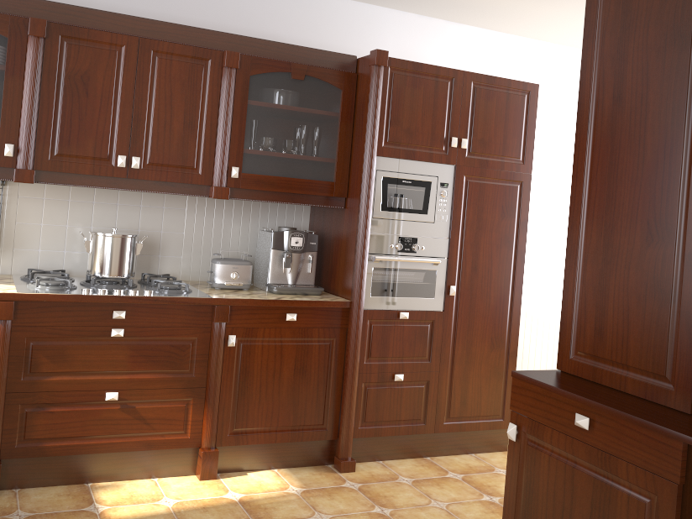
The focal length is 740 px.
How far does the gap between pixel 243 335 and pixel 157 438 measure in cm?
58

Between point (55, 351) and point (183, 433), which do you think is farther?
point (183, 433)

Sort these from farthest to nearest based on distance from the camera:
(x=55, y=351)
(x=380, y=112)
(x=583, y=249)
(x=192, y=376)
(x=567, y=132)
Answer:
(x=567, y=132) → (x=380, y=112) → (x=192, y=376) → (x=55, y=351) → (x=583, y=249)

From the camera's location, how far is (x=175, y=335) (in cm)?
329

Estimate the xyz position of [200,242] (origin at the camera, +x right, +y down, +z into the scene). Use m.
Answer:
(-0.77, -0.09, 3.89)

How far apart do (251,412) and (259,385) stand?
0.13 metres

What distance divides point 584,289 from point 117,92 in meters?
2.10

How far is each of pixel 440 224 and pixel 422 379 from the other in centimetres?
80

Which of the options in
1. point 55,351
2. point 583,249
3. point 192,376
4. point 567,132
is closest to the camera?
point 583,249

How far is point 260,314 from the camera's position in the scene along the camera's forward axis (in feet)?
11.4

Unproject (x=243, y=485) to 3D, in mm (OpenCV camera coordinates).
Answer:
(-456, 994, 3364)

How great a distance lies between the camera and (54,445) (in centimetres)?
312

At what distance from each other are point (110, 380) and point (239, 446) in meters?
0.69

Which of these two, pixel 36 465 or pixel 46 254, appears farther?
pixel 46 254

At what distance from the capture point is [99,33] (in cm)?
312

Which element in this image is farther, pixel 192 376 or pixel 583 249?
pixel 192 376

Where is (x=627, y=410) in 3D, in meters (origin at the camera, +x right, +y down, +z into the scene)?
(0.74, 0.39, 2.02)

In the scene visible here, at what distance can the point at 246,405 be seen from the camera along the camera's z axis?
11.4ft

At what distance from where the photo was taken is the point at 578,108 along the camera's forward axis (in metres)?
2.40

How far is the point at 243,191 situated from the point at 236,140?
246 millimetres

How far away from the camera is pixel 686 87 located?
204 centimetres

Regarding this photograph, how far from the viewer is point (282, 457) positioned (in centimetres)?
361

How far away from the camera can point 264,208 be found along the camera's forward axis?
13.2 feet
